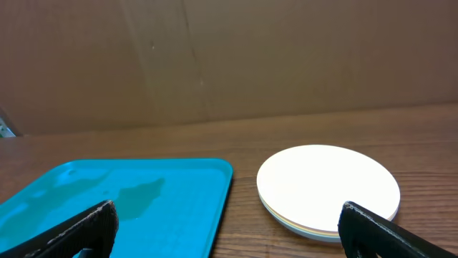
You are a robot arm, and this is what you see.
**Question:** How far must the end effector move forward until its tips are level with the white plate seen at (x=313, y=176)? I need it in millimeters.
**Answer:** 227 mm

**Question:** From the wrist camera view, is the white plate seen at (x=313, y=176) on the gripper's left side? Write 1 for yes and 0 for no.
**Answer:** 0

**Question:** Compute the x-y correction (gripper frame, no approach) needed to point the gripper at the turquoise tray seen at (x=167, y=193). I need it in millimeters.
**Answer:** left by 103 mm, down by 195 mm

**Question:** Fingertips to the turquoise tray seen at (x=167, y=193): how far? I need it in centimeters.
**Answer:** 32.7 cm

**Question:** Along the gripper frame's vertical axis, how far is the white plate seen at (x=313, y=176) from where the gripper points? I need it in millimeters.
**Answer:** down by 148 mm

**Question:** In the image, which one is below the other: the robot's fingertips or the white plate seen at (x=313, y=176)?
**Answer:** the robot's fingertips

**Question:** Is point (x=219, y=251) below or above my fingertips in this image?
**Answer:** below

